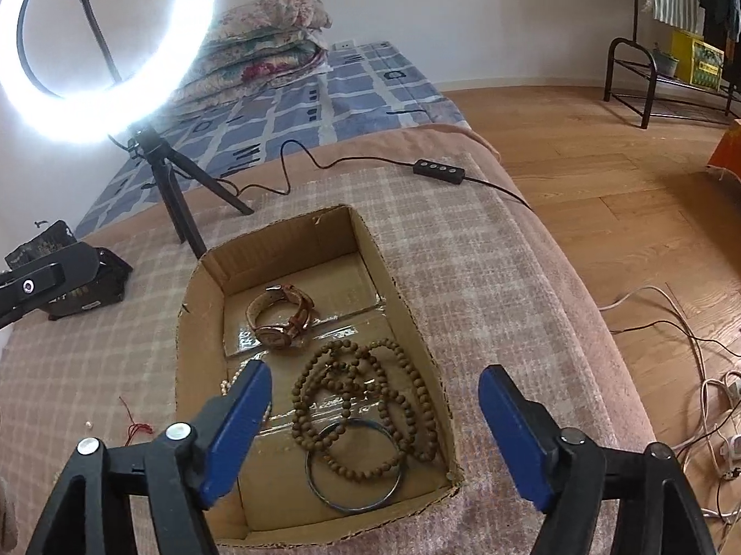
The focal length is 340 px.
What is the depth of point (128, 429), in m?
0.253
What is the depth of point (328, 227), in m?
0.323
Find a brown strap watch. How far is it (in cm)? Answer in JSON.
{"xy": [275, 337], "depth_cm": 27.8}
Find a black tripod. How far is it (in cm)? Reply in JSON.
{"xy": [147, 144], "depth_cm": 29.3}
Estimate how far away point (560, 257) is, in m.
0.321
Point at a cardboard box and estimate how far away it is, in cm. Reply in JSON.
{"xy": [327, 253], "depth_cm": 34.3}
